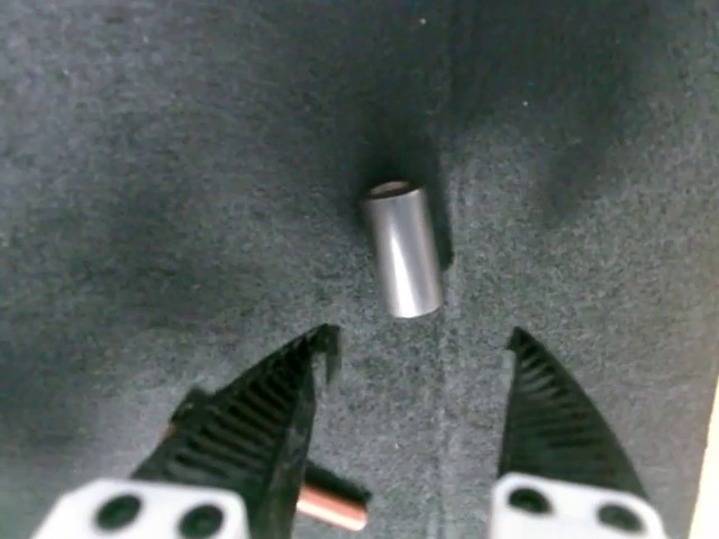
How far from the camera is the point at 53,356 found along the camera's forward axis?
16.7 centimetres

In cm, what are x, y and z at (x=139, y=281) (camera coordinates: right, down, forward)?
(-6.8, 0.6, 16.3)

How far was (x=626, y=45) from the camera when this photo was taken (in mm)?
165

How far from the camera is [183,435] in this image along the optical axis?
8.9 cm

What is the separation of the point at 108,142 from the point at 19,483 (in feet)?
0.413

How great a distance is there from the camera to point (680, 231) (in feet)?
0.627

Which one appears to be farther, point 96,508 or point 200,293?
point 200,293

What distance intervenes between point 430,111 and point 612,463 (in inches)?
4.40

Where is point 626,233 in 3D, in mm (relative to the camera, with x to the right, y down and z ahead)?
(100, -11, 187)

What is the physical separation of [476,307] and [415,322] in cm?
2.4

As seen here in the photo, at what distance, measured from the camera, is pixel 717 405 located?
221 mm

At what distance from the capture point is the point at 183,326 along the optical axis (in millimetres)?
171

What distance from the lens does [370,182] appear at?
0.542 feet

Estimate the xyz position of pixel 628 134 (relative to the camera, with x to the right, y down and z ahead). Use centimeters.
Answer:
(9.4, -4.4, 17.5)

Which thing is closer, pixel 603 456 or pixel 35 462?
pixel 603 456

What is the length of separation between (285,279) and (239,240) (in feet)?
0.065

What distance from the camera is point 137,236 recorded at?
0.159 meters

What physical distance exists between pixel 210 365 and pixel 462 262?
0.095 m

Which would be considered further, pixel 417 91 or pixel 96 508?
pixel 417 91

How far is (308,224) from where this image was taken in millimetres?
166

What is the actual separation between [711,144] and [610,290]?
6.2cm
